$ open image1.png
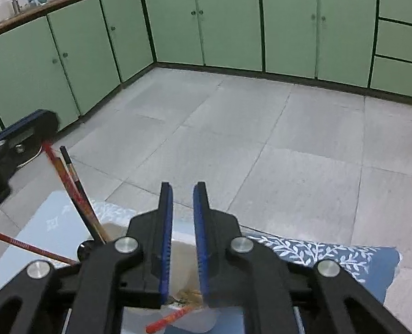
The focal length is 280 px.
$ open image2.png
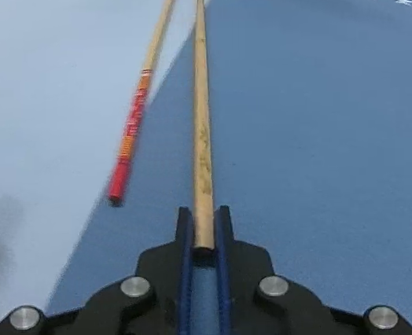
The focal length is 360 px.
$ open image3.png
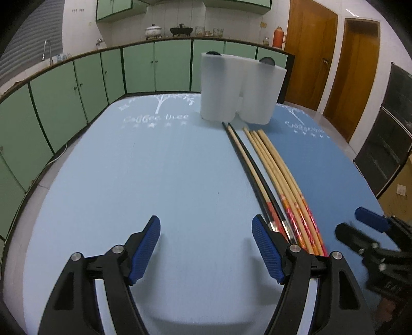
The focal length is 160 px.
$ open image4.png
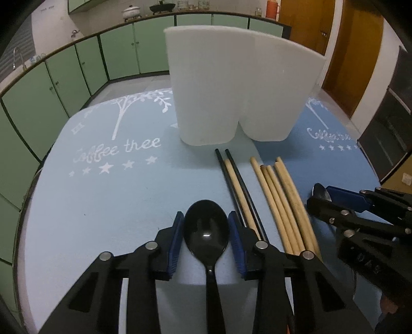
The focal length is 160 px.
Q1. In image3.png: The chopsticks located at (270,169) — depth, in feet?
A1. The camera is 0.6 ft from the chopsticks located at (270,169).

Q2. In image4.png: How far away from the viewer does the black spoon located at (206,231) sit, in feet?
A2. It's roughly 0.3 ft from the lens.

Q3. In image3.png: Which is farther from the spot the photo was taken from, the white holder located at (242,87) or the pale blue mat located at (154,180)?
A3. The white holder is the more distant one.

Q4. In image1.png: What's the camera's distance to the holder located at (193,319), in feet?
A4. The depth is 0.9 ft.

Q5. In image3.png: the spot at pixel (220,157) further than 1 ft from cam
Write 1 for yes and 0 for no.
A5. 0

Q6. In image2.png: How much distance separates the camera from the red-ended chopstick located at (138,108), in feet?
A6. Close to 0.6 ft.

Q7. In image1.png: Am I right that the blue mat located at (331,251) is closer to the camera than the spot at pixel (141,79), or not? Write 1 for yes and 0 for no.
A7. 1

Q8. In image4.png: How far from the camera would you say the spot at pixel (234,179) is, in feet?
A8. That's 0.5 ft.

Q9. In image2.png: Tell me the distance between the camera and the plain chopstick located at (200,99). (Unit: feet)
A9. Approximately 0.6 ft.

